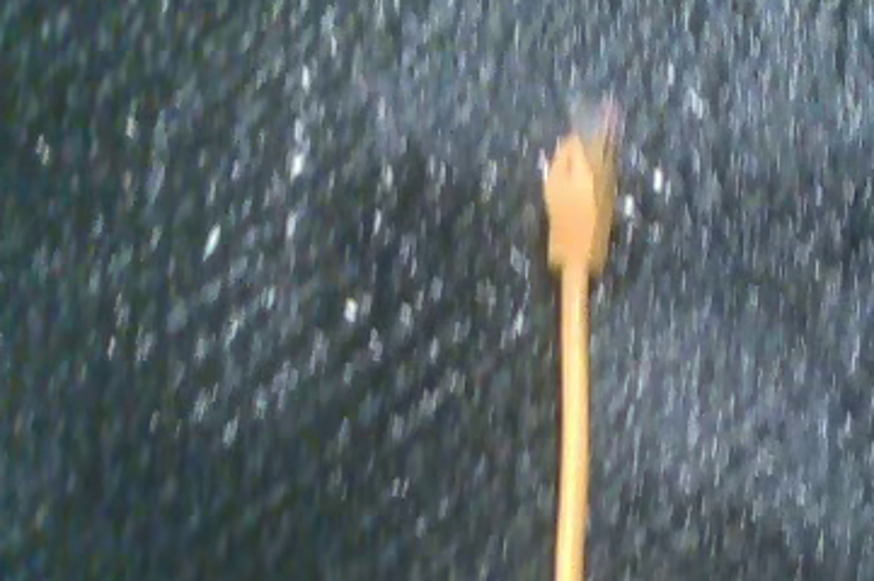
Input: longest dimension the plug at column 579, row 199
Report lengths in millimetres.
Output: Around 36mm
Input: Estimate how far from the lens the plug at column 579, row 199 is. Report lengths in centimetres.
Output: Around 34cm
